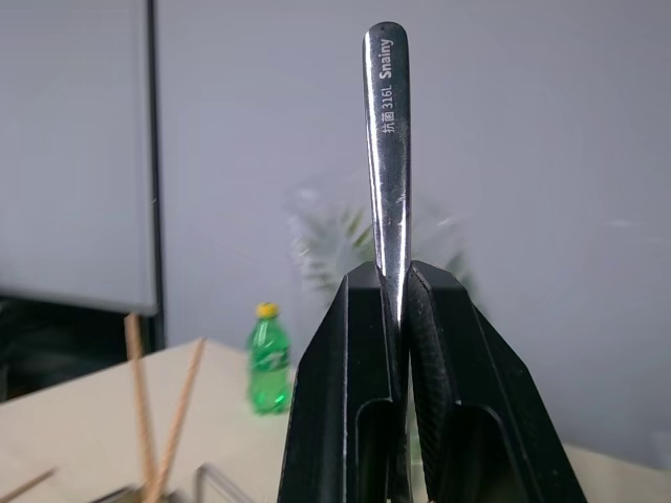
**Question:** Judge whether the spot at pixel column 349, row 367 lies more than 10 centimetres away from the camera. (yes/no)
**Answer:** No

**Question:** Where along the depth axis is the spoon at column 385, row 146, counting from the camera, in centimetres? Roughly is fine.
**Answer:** Its depth is about 10 centimetres.

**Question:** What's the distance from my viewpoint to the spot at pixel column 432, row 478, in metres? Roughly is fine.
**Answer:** The spot at pixel column 432, row 478 sits about 0.07 metres away.

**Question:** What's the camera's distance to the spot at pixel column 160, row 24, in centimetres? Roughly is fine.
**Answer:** 94 centimetres from the camera.

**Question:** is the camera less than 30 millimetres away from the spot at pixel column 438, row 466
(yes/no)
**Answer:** No

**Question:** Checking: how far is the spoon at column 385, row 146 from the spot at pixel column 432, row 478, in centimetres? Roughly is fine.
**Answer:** Somewhere around 7 centimetres.

